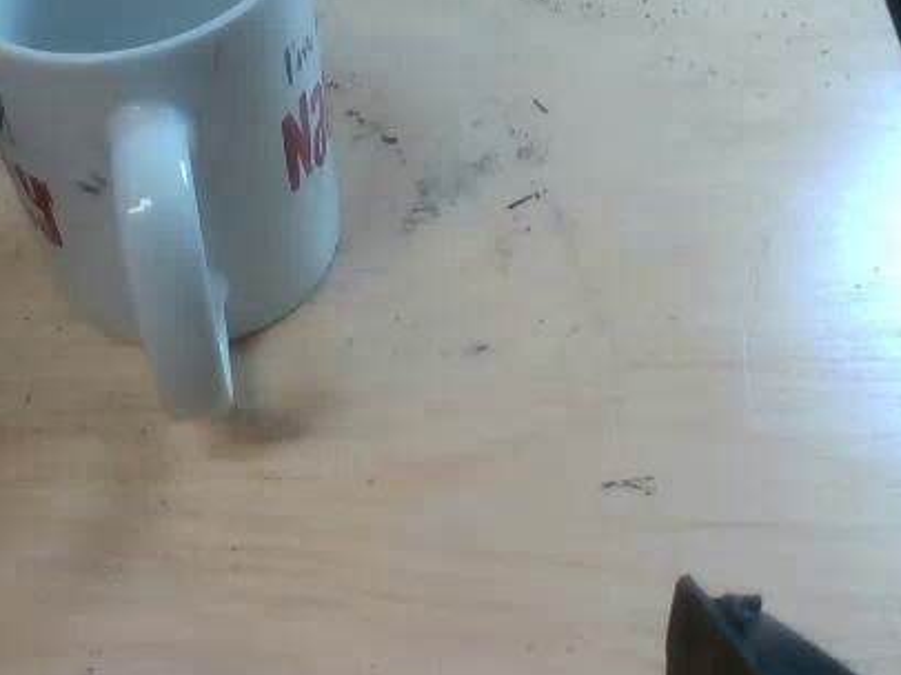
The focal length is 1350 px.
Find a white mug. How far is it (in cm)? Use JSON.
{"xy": [132, 14], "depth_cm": 34.2}
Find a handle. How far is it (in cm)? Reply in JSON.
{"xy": [176, 291], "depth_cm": 27.5}
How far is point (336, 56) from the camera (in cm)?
41.0
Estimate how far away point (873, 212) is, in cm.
35.0
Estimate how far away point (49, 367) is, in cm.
35.3
